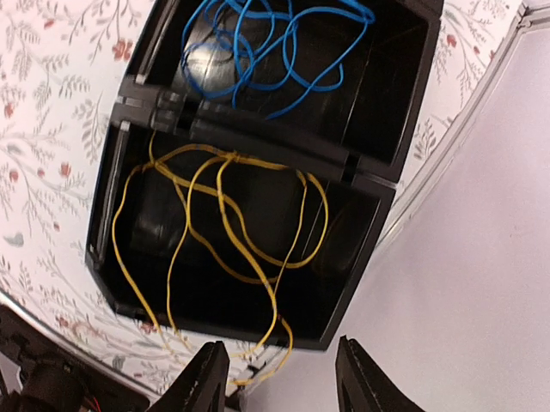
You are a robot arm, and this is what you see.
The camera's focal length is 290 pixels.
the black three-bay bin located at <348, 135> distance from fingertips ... 7.0 inches
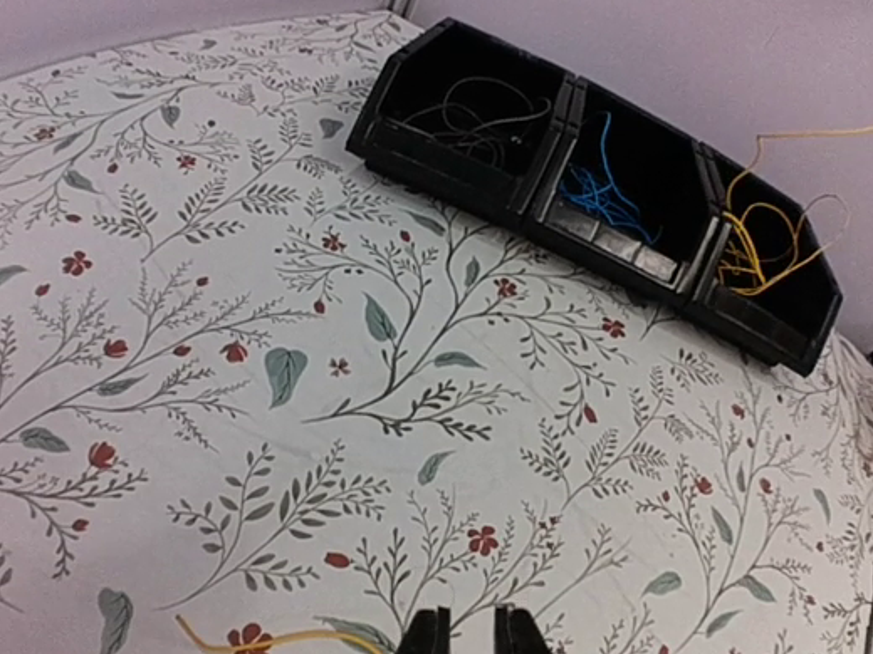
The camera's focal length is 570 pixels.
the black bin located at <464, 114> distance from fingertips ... 17.3 inches
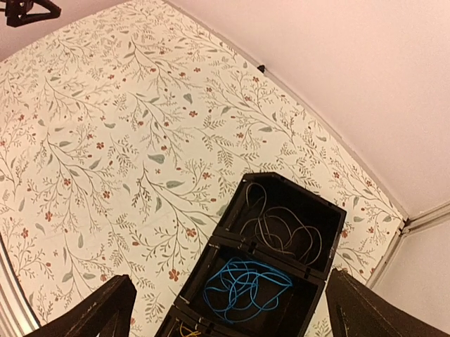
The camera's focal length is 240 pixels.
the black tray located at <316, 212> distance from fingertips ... 12.5 inches
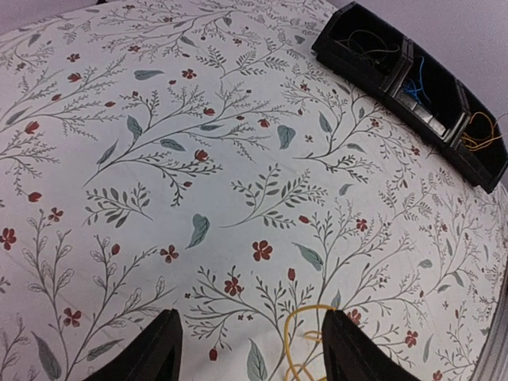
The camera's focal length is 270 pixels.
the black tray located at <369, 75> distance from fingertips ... 13.8 inches
